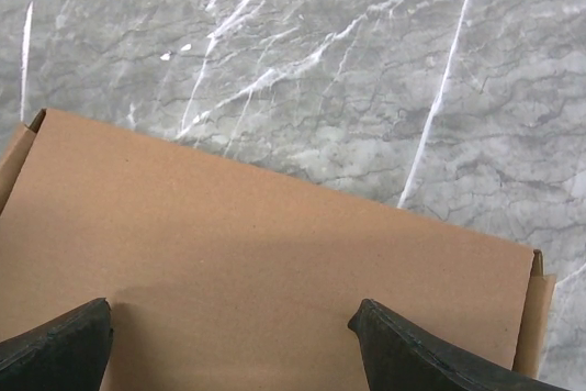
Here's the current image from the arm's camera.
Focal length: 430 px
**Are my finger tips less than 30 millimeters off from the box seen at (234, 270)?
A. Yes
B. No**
A. Yes

